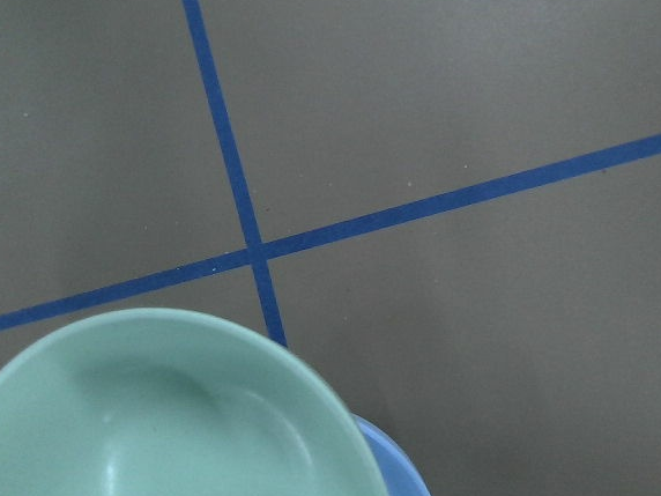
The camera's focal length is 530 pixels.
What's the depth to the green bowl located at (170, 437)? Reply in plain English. Around 18.6 cm.
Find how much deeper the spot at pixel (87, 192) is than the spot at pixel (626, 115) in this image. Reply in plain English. by 6.5 cm
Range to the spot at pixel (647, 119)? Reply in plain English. 26.3 cm from the camera.
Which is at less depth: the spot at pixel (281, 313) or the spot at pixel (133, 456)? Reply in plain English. The spot at pixel (133, 456), I think.
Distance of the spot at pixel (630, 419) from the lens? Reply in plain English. Its depth is about 26.0 cm.
